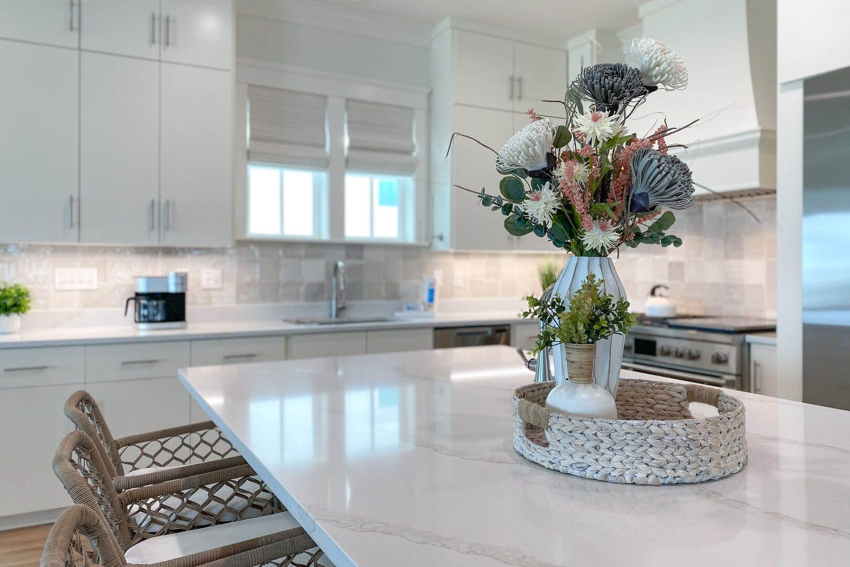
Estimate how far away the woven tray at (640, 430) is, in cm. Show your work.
Edge pixels: (512, 433), (745, 433)
True size ≈ 36.7 cm
Size in pixels = 745 − 512 = 233 px
Focal length ≈ 620 px
Distance = focal length × true size / size in pixels = 620 × 36.7 / 233 = 97.7 cm
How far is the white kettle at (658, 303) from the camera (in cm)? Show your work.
Edge pixels: (660, 283), (660, 318)
True size ≈ 20.5 cm
Size in pixels = 318 − 283 = 35 px
Distance = focal length × true size / size in pixels = 620 × 20.5 / 35 = 363.1 cm
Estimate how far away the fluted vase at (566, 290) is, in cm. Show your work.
Edge pixels: (608, 257), (603, 387)
True size ≈ 24.9 cm
Size in pixels = √((608 − 603)² + (387 − 257)²) = 130 px
Distance = focal length × true size / size in pixels = 620 × 24.9 / 130 = 118.8 cm
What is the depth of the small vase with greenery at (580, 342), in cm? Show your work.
Edge pixels: (590, 273), (590, 417)
True size ≈ 24.8 cm
Size in pixels = 417 − 273 = 144 px
Distance = focal length × true size / size in pixels = 620 × 24.8 / 144 = 106.8 cm
